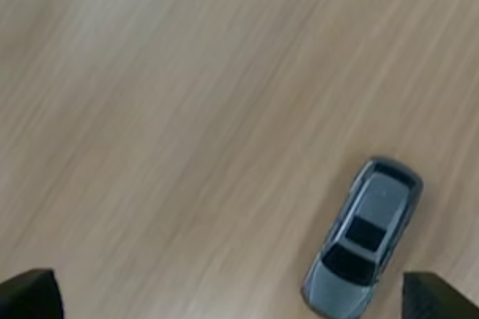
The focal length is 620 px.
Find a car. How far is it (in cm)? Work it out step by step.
Pixel: (386, 188)
Endpoints: (324, 317), (400, 162)
Size in the image = √((400 - 324)² + (317 - 162)²) = 173 px
Actual size ≈ 6.8 cm
Depth = focal length · actual size / size in the image = 620 · 6.8 / 173 = 24.4 cm
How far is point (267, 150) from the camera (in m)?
0.260
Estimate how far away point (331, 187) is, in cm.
25.8
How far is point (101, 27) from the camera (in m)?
0.266
